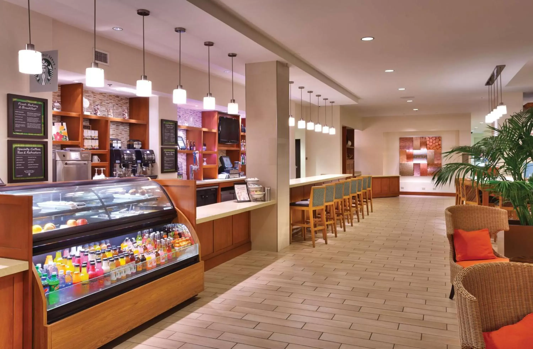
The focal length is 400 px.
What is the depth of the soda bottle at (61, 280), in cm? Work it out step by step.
Edge pixels: (60, 270), (62, 288)
True size ≈ 12.6 cm
Size in the image = √((62 - 60)² + (288 - 270)²) = 18 px
Depth = focal length × true size / size in the image = 400 × 12.6 / 18 = 280.0 cm
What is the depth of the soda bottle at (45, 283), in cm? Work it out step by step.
Edge pixels: (43, 273), (48, 292)
True size ≈ 13.0 cm
Size in the image = √((48 - 43)² + (292 - 273)²) = 20 px
Depth = focal length × true size / size in the image = 400 × 13.0 / 20 = 260.0 cm
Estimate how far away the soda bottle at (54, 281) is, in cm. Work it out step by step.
Edge pixels: (53, 271), (54, 291)
True size ≈ 12.8 cm
Size in the image = √((54 - 53)² + (291 - 271)²) = 20 px
Depth = focal length × true size / size in the image = 400 × 12.8 / 20 = 256.0 cm
